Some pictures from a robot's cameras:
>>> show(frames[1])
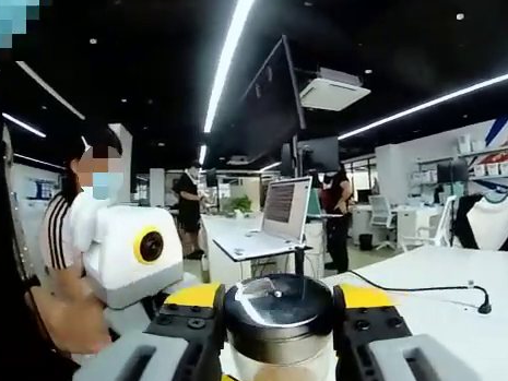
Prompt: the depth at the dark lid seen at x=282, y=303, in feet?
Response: 0.3 feet

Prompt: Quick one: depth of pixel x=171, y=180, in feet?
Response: 18.9 feet

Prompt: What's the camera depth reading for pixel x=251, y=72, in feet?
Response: 10.6 feet

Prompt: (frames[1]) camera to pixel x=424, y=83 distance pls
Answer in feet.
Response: 9.1 feet

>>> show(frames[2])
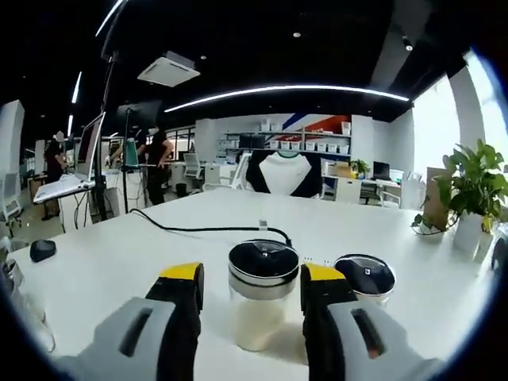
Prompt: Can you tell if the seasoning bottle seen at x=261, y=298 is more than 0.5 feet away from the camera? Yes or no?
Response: no

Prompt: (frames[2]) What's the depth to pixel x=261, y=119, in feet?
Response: 17.1 feet

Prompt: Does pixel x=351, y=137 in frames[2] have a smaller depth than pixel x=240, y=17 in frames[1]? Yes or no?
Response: no

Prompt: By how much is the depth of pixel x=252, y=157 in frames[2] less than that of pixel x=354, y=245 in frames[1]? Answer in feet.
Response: 9.9 feet

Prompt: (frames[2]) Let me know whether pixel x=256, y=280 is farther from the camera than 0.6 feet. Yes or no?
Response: no

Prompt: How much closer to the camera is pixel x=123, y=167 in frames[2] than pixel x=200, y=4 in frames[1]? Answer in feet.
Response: 1.3 feet

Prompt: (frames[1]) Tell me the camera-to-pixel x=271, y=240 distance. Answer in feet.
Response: 2.9 feet

